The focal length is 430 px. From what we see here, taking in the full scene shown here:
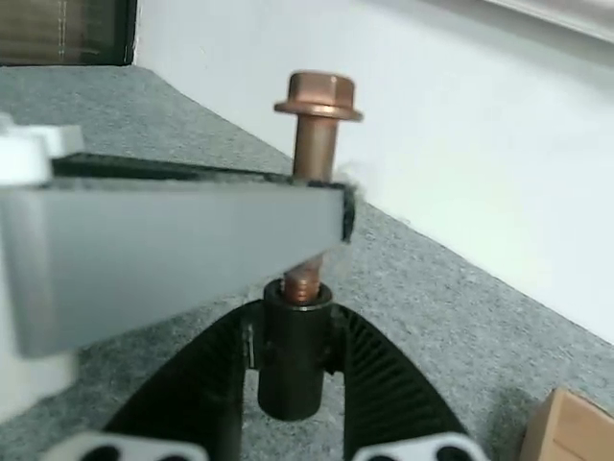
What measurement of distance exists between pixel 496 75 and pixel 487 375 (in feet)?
0.92

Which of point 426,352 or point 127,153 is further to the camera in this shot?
point 127,153

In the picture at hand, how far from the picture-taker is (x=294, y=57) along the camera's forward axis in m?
0.55

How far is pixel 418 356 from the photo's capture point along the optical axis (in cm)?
33.9

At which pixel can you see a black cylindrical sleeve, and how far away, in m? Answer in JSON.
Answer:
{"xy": [290, 351], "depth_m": 0.120}

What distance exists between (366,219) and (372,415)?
423mm

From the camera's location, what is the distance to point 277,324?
11.9cm

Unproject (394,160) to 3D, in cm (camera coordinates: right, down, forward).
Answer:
(9.0, -8.2, 51.0)

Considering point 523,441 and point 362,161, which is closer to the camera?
point 523,441

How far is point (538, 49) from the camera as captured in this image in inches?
15.59

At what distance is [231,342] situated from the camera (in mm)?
109

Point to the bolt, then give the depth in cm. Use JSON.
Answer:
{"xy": [317, 126], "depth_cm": 10.5}

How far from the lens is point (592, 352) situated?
410 mm

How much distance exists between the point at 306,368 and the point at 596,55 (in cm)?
39.7

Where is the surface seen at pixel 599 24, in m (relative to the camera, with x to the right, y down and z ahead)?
(0.225, -0.165, 0.344)

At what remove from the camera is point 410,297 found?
402 mm

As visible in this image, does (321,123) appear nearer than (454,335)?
Yes

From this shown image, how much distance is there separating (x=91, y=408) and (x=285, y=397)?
0.16 meters

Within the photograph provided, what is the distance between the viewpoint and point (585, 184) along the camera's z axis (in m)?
0.41
